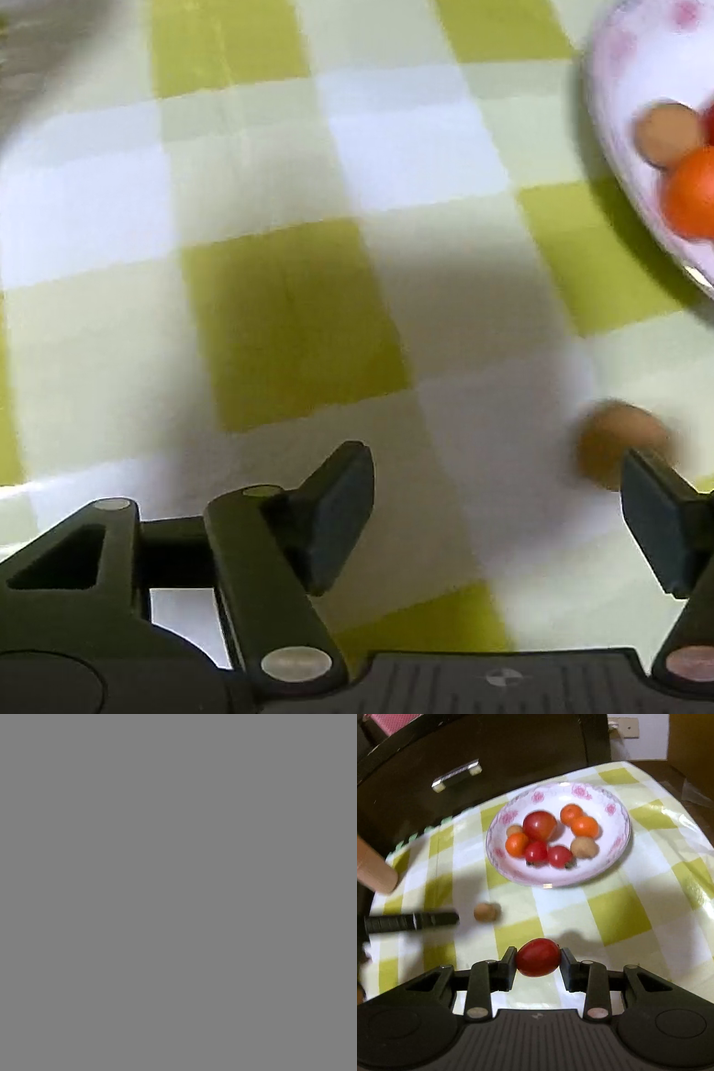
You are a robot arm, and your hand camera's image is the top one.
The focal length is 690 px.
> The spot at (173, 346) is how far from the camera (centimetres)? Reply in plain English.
The depth of the spot at (173, 346) is 18.7 cm.
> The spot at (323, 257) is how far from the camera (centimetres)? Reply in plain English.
The depth of the spot at (323, 257) is 20.4 cm.
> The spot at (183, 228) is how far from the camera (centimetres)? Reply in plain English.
The depth of the spot at (183, 228) is 19.9 cm.
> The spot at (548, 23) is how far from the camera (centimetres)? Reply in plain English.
The depth of the spot at (548, 23) is 25.6 cm.
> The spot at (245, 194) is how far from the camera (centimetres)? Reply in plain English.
The depth of the spot at (245, 194) is 20.6 cm.
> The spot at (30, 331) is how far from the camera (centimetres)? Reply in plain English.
The depth of the spot at (30, 331) is 18.0 cm.
